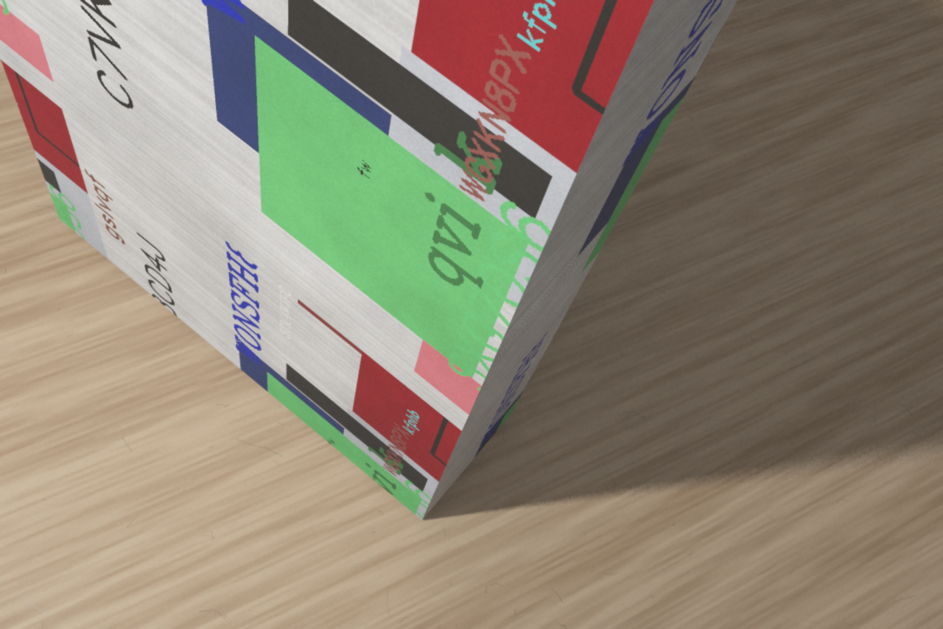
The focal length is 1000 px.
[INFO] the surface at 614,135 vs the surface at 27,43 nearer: The surface at 614,135.
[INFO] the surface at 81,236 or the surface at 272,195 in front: The surface at 272,195.
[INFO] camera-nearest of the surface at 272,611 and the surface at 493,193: The surface at 493,193.
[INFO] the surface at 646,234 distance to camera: 0.458 metres.
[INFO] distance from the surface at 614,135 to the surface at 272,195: 0.113 metres.
